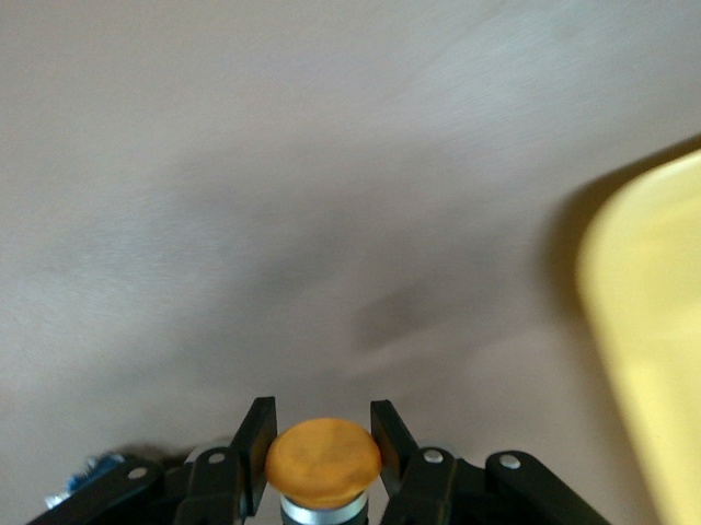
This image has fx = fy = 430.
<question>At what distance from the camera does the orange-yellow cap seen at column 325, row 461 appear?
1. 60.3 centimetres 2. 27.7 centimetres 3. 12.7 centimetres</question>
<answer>3</answer>
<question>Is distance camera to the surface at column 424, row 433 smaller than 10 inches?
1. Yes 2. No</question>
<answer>1</answer>
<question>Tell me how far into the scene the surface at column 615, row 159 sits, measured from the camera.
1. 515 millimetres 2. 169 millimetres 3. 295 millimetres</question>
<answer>2</answer>
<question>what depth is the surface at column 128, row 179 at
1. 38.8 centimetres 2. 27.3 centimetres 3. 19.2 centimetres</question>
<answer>3</answer>
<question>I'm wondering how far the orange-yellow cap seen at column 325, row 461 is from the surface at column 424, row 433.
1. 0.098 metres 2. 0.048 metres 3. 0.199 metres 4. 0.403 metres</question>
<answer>1</answer>
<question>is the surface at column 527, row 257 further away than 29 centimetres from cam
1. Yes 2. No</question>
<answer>2</answer>
